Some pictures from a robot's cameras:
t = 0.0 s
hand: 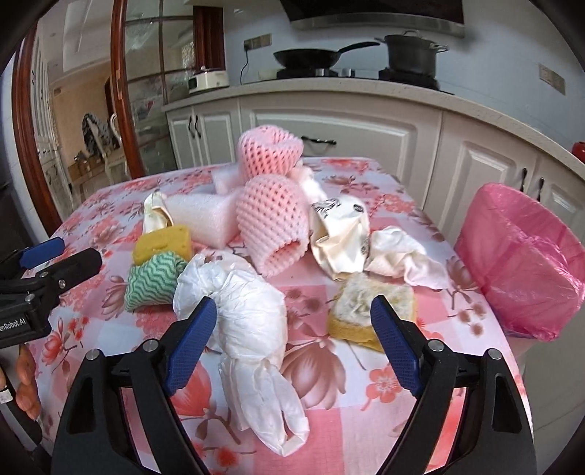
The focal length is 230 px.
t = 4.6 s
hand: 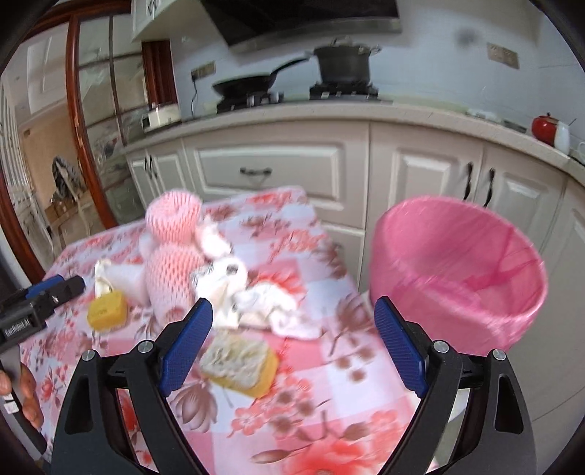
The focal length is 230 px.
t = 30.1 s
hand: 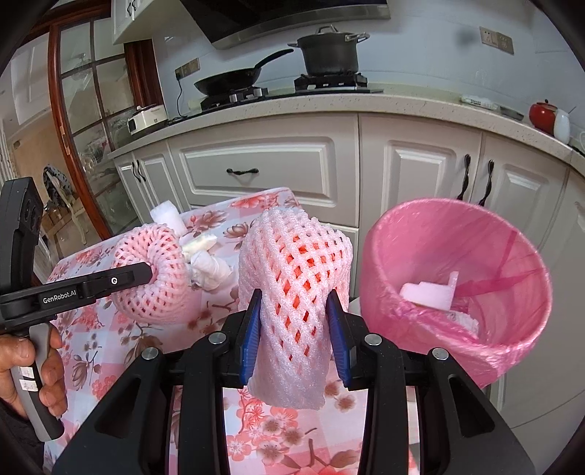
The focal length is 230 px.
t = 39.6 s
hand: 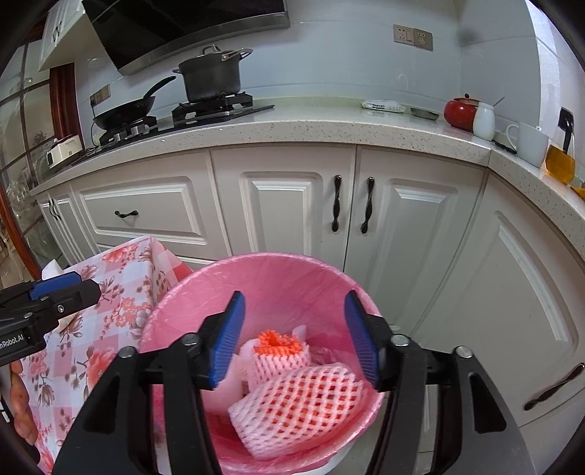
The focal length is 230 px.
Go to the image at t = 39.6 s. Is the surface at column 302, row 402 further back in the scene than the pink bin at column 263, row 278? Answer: No
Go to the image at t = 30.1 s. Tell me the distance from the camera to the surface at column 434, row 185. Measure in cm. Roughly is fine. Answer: 45
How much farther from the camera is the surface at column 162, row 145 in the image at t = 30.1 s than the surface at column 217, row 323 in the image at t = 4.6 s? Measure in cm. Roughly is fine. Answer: 55
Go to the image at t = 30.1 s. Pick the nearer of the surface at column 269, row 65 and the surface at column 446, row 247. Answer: surface at column 446, row 247
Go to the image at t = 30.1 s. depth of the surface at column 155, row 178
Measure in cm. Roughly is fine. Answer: 95
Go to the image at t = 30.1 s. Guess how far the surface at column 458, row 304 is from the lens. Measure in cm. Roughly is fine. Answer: 31
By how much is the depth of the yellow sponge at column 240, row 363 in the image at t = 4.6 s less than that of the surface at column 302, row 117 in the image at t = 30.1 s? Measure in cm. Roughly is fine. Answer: 32
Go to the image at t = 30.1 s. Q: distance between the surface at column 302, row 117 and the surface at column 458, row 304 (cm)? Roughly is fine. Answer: 53
